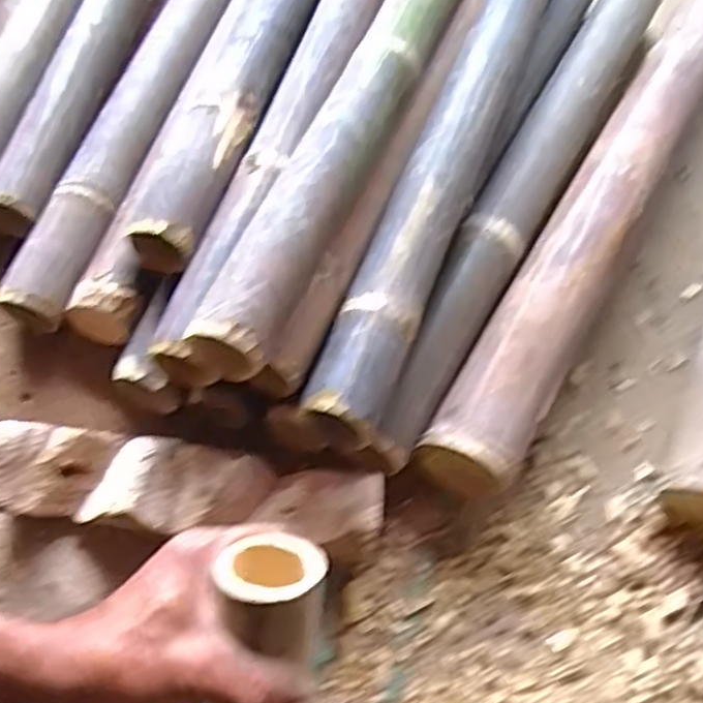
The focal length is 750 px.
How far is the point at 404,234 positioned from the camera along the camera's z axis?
610mm

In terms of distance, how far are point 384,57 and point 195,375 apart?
0.33 m

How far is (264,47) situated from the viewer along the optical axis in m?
0.70

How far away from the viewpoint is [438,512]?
63.4 cm

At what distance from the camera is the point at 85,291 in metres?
0.61

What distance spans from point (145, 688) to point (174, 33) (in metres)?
0.66

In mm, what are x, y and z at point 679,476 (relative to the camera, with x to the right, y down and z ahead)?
(261, 102, 631)

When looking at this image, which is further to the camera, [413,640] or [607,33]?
[607,33]

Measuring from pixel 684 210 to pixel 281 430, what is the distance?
0.50 m

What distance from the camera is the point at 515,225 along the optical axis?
717 mm

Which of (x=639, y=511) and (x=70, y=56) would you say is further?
(x=70, y=56)

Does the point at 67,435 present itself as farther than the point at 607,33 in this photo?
No

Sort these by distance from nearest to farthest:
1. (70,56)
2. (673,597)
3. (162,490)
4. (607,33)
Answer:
(162,490) → (673,597) → (70,56) → (607,33)

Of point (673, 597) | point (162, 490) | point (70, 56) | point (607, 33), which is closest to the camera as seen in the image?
point (162, 490)

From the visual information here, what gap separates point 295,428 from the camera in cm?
59.9

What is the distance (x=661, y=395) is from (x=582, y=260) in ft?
0.50

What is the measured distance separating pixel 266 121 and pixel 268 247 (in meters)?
0.18

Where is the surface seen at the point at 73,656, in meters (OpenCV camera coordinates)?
(-0.134, 0.147, 0.343)

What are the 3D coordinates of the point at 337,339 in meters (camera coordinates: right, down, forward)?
(-0.012, -0.008, 0.575)

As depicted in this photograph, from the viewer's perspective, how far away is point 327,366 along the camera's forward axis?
560 mm

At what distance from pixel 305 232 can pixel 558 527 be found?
1.073ft

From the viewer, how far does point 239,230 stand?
588mm

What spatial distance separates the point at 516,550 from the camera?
2.076 ft
